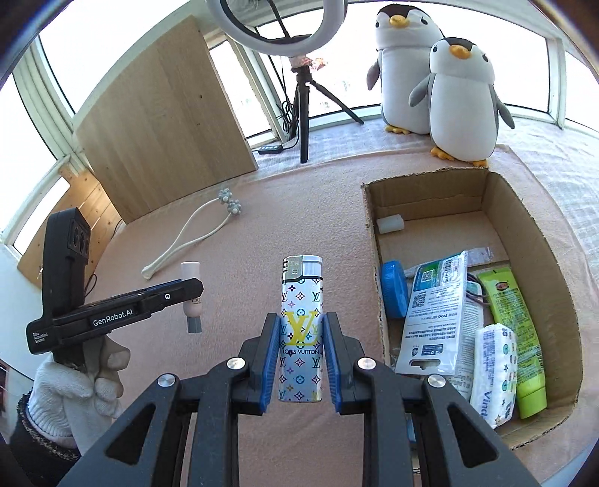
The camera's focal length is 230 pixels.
depth of the blue lid at pixel (394, 288): 16.7 cm
depth of the tripod at pixel (303, 112): 37.7 cm
the small white cylinder at pixel (390, 223) depth estimate: 24.7 cm
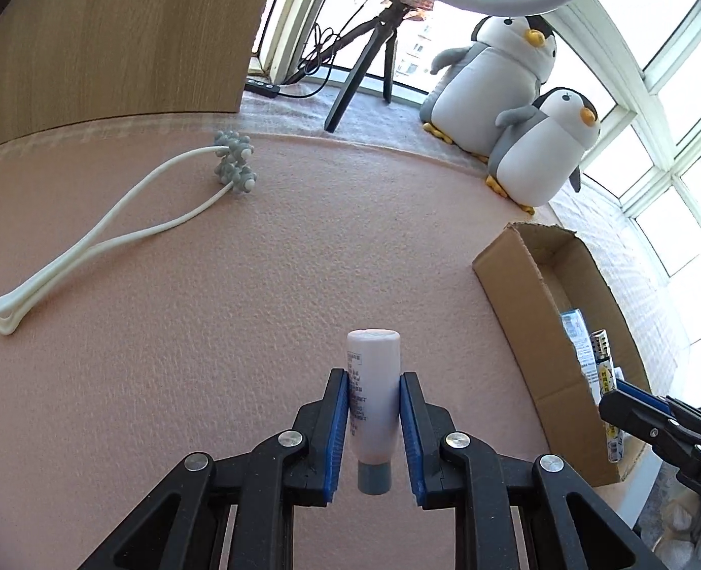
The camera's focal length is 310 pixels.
depth of the grey cap at pixel (373, 478): 9.8 cm
depth of the small pale pink bottle at pixel (373, 397): 10.6 cm
pixel (617, 393) depth estimate: 11.5 cm
